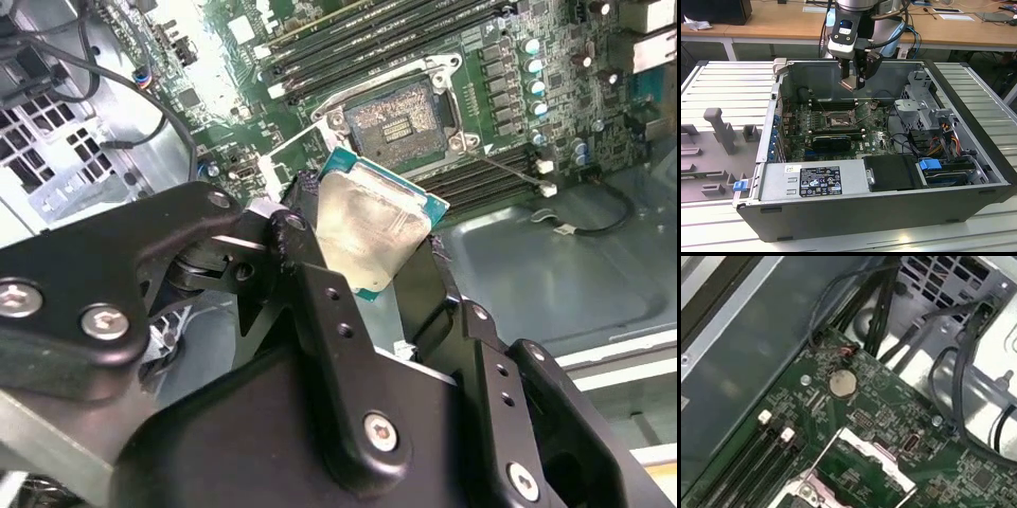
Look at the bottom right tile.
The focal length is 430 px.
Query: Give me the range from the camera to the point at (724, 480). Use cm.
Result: 30.4 cm
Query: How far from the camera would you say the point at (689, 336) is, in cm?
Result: 17.5 cm
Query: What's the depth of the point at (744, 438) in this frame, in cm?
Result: 31.3 cm
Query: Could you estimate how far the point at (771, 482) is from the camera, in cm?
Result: 30.3 cm
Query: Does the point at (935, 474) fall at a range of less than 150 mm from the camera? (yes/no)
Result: No
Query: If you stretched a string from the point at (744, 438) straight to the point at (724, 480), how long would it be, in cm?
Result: 3.4 cm
